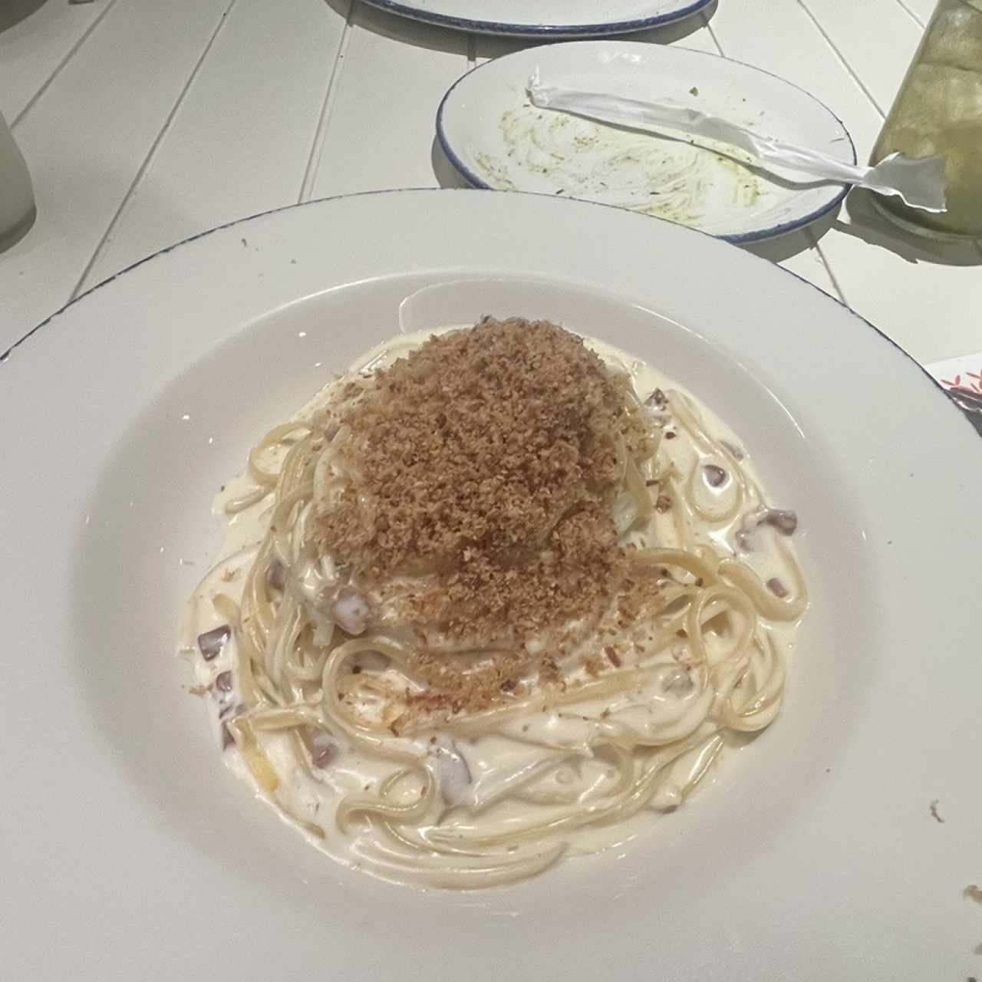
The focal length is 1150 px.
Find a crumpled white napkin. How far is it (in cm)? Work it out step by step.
Position in the image: (760, 146)
Endpoints: (528, 87), (943, 190)
Size in the image = √((943 - 528)² + (190 - 87)²) = 428 px
Physical size ≈ 16.2 cm
Depth = focal length · physical size / size in the image = 1150 · 16.2 / 428 = 43.5 cm
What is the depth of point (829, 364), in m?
0.342
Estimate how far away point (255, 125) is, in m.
0.469
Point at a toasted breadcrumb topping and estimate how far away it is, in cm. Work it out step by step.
Position in the image: (488, 486)
Endpoints: (435, 680), (535, 321)
Size in the image = √((535 - 435)² + (680 - 321)²) = 373 px
Physical size ≈ 10.4 cm
Depth = focal length · physical size / size in the image = 1150 · 10.4 / 373 = 32.1 cm
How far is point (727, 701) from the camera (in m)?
0.315
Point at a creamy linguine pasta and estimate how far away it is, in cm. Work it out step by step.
Position in the image: (492, 604)
Endpoints: (217, 707), (782, 511)
Size in the image = √((782 - 217)² + (707 - 511)²) = 598 px
Physical size ≈ 16.7 cm
Depth = focal length · physical size / size in the image = 1150 · 16.7 / 598 = 32.1 cm
